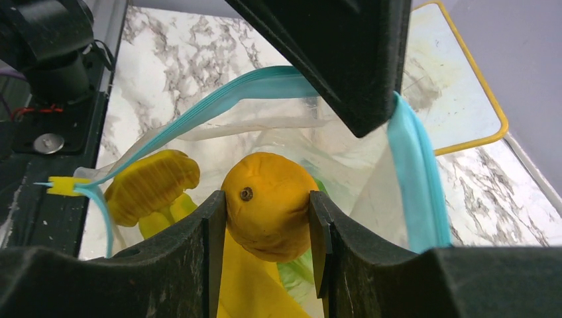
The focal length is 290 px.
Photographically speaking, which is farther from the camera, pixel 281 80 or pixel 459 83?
pixel 459 83

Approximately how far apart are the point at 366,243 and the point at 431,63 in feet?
1.255

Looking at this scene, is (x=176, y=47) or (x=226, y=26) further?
(x=226, y=26)

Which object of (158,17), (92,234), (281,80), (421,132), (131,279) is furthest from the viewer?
(158,17)

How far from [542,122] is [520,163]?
0.090 m

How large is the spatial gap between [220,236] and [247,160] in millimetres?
44

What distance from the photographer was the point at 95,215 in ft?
1.010

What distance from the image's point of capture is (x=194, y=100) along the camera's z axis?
0.435m

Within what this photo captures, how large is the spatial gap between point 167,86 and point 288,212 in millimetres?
377

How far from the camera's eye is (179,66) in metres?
0.468

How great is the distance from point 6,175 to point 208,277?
34.0cm

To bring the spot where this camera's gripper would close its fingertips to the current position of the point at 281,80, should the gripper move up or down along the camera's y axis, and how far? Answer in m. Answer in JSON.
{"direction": "up", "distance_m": 0.055}

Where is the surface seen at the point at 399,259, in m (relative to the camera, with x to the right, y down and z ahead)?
(0.027, 0.023, 0.065)

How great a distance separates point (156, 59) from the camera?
465 millimetres

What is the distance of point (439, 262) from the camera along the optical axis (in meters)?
0.036

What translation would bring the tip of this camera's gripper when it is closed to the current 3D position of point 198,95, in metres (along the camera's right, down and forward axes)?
(-0.124, -0.120, 0.294)

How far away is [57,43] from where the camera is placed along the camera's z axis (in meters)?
0.293

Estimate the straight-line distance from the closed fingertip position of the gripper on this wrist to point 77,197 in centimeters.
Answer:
27.4

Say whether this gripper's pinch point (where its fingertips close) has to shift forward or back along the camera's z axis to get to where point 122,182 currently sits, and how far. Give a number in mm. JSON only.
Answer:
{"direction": "forward", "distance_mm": 22}

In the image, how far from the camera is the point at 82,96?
374 mm

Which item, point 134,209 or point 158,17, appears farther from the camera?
point 158,17

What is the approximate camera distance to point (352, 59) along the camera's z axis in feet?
0.276

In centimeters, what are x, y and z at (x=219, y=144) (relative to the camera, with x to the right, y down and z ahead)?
(-8.8, -2.3, 40.0)

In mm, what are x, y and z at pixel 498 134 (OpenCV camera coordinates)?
(215, -27, 284)

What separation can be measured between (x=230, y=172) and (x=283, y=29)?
3.27 inches

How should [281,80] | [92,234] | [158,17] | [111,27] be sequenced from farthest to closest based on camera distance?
[158,17] → [111,27] → [92,234] → [281,80]

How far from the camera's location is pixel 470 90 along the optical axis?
0.328 m
